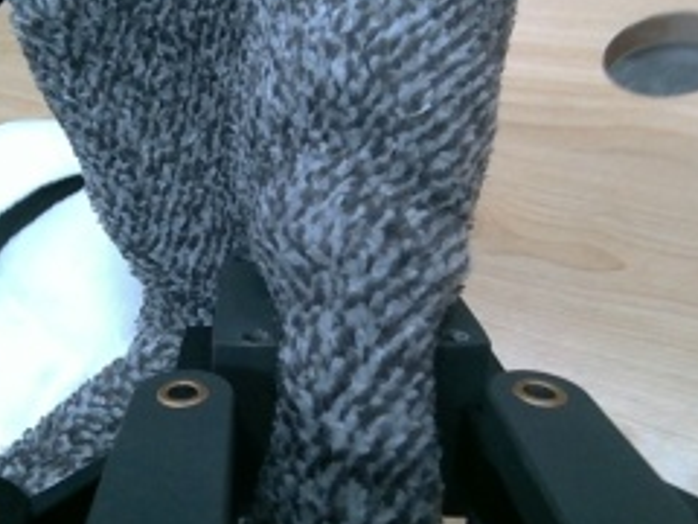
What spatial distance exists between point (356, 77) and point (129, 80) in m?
0.04

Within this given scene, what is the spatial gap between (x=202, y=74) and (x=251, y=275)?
3.1 cm

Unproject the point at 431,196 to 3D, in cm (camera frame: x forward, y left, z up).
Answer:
(7.9, -1.0, 0.8)

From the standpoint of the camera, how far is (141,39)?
0.291 feet

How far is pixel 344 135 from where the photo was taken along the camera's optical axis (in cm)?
7.8

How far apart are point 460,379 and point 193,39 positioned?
6.1 cm

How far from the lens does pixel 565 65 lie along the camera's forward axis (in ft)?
0.97

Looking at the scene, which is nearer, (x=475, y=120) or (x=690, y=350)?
(x=475, y=120)

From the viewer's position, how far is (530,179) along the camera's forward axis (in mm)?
271

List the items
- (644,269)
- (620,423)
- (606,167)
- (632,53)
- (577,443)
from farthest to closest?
(632,53)
(606,167)
(644,269)
(620,423)
(577,443)

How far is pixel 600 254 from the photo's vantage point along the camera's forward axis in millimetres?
244

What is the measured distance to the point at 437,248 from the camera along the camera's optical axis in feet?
0.26

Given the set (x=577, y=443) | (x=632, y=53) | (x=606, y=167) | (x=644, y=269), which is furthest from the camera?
(x=632, y=53)

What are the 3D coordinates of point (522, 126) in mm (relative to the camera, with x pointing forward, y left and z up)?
(286, -74, 59)

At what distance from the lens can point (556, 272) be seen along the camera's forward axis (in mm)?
246

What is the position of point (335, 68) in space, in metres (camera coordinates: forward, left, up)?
(0.077, 0.002, 0.024)

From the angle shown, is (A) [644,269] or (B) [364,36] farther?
(A) [644,269]

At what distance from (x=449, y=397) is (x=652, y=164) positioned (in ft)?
0.69

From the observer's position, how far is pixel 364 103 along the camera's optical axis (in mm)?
77

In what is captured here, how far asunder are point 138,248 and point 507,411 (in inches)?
2.54

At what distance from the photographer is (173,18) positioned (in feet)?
0.29

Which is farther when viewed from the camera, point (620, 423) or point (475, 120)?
point (620, 423)

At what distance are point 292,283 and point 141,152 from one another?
36 millimetres
